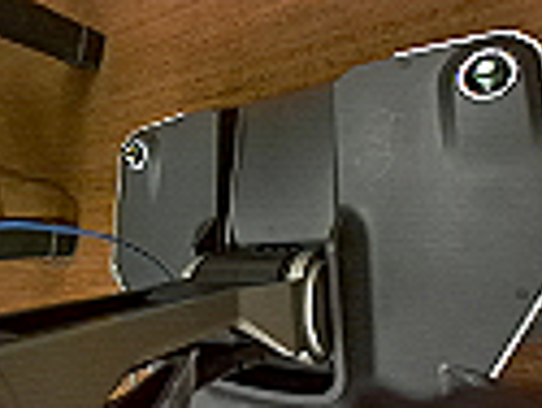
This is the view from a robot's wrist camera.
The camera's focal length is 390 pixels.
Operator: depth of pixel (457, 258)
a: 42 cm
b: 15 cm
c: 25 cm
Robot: a
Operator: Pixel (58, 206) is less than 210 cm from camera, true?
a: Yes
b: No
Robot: a
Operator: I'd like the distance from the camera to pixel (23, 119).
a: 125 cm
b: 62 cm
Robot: a
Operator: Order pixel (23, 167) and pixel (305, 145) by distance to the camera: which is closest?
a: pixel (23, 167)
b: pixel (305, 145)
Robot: b
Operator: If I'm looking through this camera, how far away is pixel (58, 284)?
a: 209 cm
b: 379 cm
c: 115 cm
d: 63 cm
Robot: c
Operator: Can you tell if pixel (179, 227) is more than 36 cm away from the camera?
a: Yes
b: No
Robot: a
